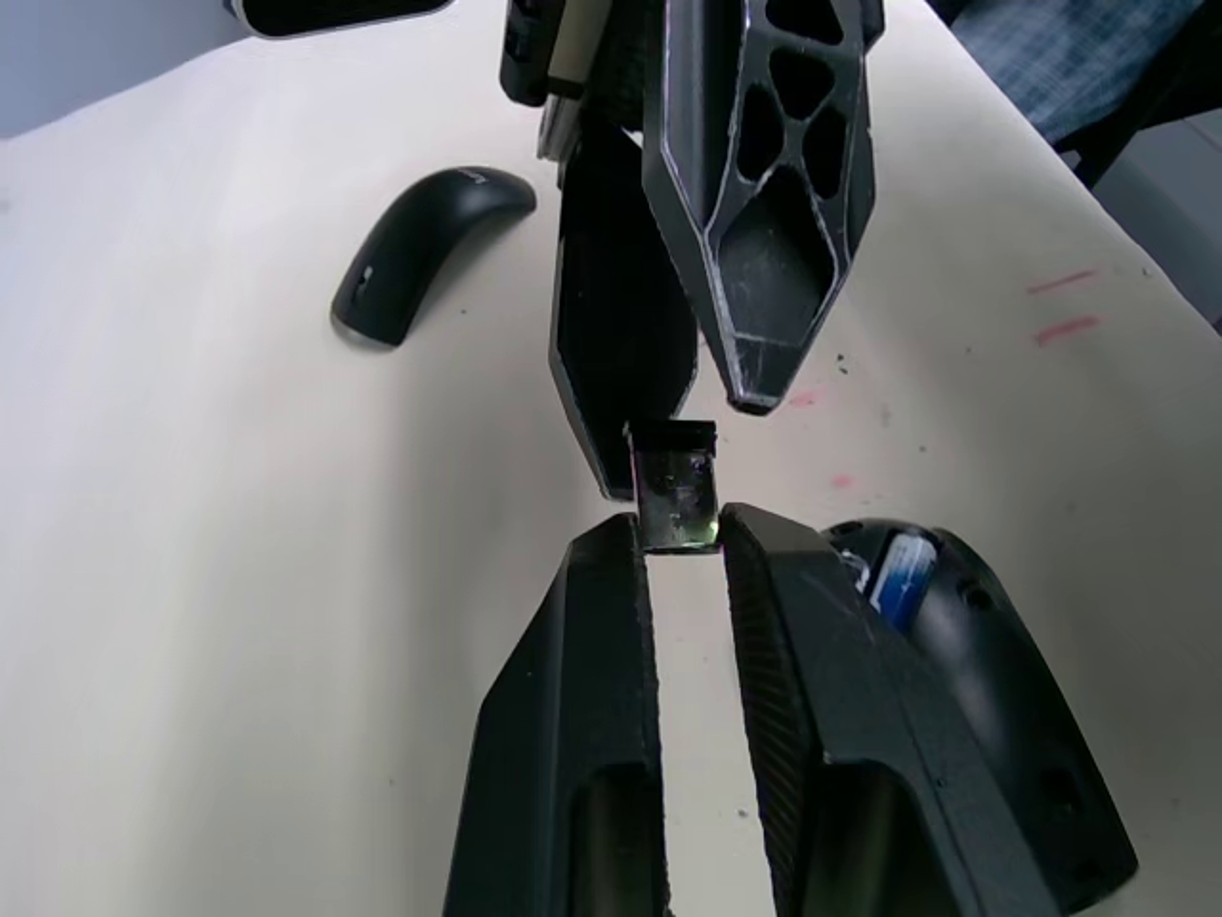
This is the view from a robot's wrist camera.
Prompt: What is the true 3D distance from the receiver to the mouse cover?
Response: about 10.9 in

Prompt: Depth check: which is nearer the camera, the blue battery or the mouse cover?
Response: the blue battery

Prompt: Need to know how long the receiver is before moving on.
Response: about 0.7 in

